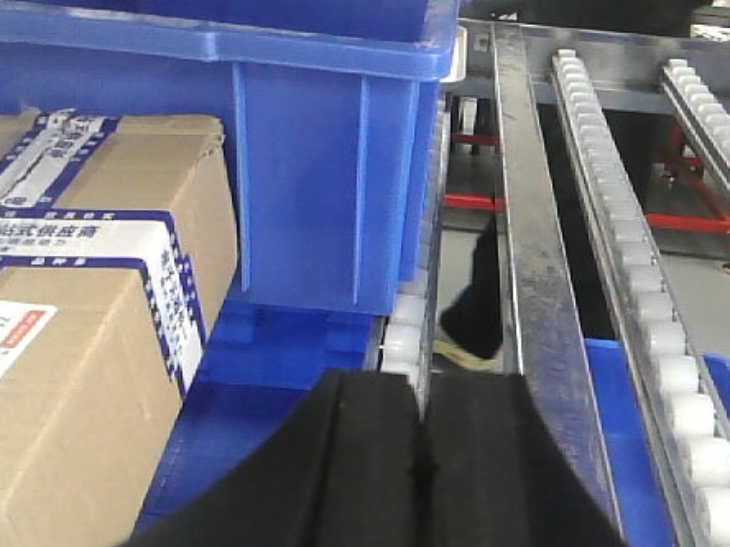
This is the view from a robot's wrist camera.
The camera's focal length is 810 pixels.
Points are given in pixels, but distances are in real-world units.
How far are the point at (304, 436) and the point at (668, 399) from each other? Reply in plain English.

About 0.393 m, straight-line.

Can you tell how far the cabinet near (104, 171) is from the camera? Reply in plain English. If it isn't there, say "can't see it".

can't see it

Check whether the camera can see a cardboard box. Write 1 for yes and 0 for no.

1

